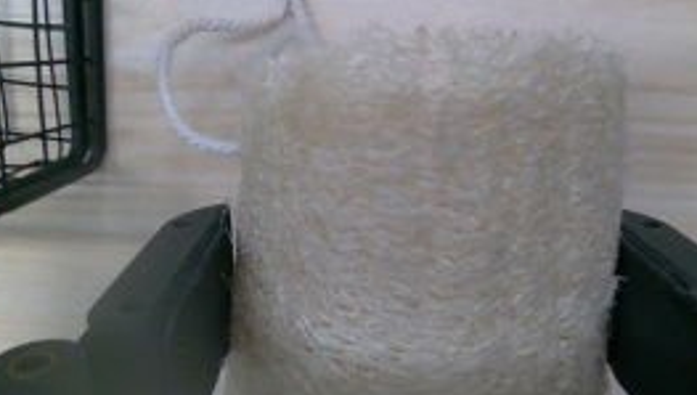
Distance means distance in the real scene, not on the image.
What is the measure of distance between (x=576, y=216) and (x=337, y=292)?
32 mm

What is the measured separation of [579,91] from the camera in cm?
6.9

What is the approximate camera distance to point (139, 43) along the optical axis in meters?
0.124

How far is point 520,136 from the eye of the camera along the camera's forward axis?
6.7cm

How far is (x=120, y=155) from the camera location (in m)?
0.130

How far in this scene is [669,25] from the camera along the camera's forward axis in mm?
117

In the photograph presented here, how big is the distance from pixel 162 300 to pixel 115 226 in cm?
7.1

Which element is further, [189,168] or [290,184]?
[189,168]

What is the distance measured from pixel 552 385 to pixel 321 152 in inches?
1.67

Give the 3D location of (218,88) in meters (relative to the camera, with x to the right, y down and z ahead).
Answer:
(-0.028, -0.023, 0.125)

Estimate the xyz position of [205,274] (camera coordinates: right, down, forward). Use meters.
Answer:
(-0.020, 0.011, 0.082)

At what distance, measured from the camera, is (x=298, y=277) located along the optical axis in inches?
2.93

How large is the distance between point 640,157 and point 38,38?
0.132 meters

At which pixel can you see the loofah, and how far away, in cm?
(425, 290), 6.9 cm

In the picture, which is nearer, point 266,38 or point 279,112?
point 279,112

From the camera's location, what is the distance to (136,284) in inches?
2.94

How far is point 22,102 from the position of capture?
0.128 meters
